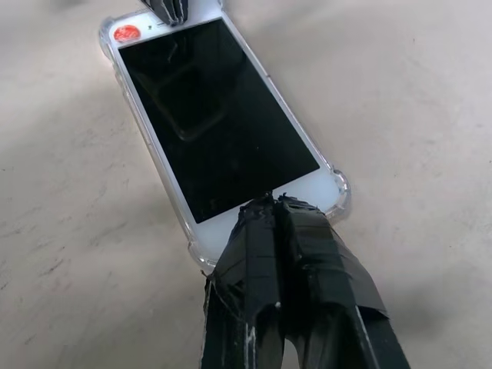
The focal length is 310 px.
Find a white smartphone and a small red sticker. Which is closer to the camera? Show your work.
White smartphone: at (226, 141), depth ≈ 11.5 cm
Small red sticker: at (128, 32), depth ≈ 13.6 cm
Compare the depths: 11.5 < 13.6
Closer: white smartphone
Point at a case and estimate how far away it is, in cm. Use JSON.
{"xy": [204, 11], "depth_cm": 14.4}
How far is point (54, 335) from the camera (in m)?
0.09
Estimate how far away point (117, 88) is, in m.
0.12
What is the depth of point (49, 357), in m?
0.09
